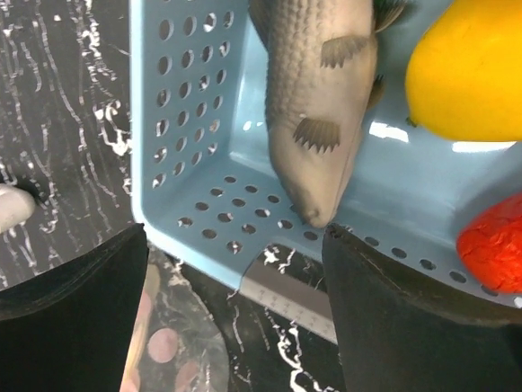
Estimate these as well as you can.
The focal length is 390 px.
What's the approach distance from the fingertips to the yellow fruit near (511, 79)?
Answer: 19 mm ahead.
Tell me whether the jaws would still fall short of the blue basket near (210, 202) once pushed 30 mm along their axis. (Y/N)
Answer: Y.
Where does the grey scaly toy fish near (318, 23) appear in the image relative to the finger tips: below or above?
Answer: The grey scaly toy fish near (318, 23) appears above the finger tips in the image.
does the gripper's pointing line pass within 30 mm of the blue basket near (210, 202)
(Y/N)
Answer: N.
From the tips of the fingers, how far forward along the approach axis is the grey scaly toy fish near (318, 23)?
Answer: 64 mm forward.
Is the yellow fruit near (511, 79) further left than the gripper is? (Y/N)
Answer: N.
